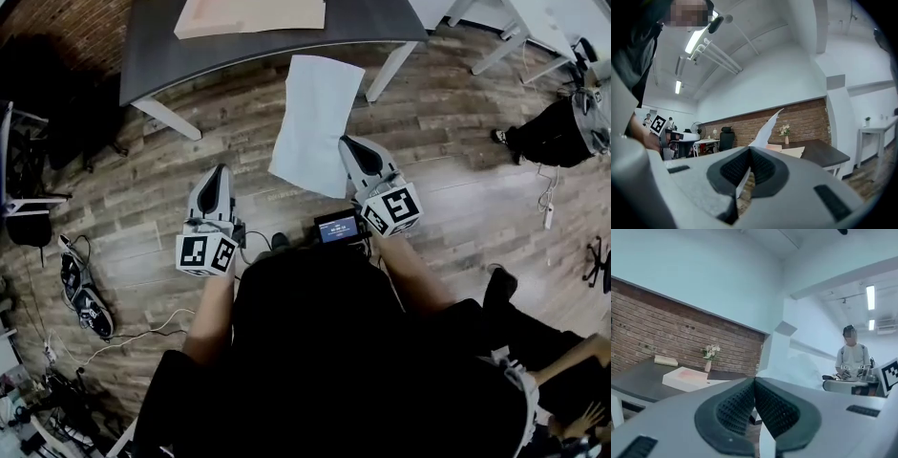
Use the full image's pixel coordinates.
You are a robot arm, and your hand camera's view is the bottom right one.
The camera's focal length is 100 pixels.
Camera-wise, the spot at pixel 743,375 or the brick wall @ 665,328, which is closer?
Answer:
brick wall @ 665,328
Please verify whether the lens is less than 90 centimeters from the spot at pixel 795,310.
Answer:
No
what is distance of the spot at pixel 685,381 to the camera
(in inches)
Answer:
21.9
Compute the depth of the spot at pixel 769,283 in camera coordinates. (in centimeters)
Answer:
161.8
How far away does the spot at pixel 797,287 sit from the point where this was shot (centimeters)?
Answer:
145.6
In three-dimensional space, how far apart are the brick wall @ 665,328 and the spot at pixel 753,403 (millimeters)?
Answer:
1345
